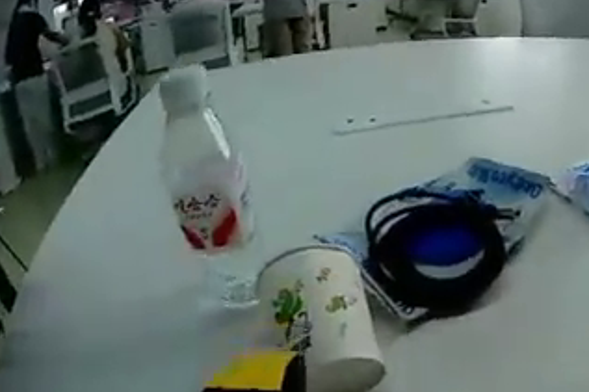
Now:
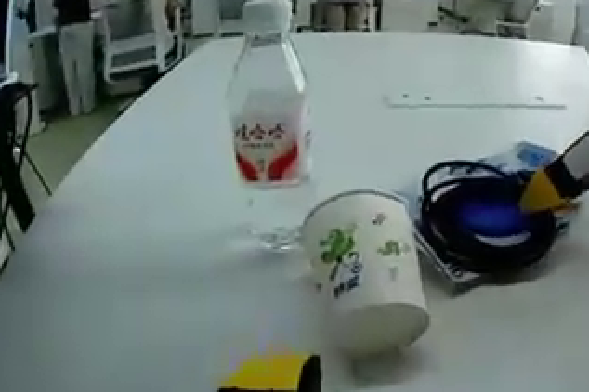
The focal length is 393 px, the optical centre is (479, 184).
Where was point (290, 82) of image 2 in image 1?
[216, 150]
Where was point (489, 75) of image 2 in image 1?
[434, 84]
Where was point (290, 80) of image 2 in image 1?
[216, 148]
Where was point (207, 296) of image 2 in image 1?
[180, 362]
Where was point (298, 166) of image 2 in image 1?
[239, 229]
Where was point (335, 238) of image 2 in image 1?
[285, 299]
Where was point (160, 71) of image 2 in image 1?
[117, 115]
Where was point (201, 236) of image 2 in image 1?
[167, 301]
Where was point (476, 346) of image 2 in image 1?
[437, 382]
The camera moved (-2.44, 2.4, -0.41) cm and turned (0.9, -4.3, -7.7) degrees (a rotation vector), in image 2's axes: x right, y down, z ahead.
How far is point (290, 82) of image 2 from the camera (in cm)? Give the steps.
Same point in image 1: (216, 150)
Lens distortion: too large to triangulate
Depth ≈ 21.4 cm
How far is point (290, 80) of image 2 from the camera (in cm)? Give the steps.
Same point in image 1: (216, 148)
Lens distortion: too large to triangulate
Depth ≈ 21.4 cm
